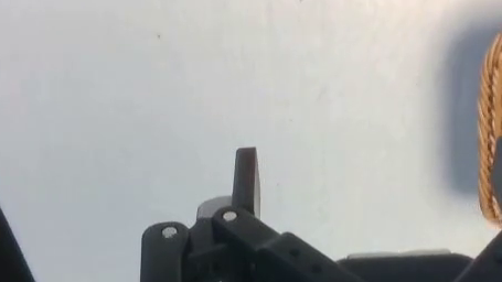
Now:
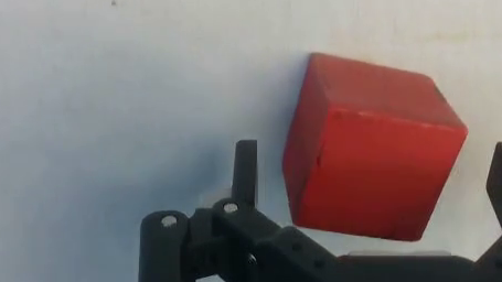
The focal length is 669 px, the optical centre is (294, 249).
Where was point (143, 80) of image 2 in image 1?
out of view
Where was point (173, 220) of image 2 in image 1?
moved
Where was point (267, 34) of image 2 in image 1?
out of view
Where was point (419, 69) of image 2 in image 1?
out of view
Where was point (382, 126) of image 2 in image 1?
out of view
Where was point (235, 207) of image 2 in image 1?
moved
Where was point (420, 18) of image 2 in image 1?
out of view
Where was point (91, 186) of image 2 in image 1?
out of view
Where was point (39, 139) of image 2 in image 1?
out of view
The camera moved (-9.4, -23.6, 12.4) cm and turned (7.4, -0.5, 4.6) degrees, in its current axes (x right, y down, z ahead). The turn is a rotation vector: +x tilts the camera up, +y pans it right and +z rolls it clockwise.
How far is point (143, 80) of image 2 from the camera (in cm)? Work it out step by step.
Same point in image 1: out of view, so can't triangulate
Estimated depth ~ 25.8 cm
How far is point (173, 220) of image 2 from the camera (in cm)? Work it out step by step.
Same point in image 1: it moved, so can't triangulate
Estimated depth ~ 18.3 cm
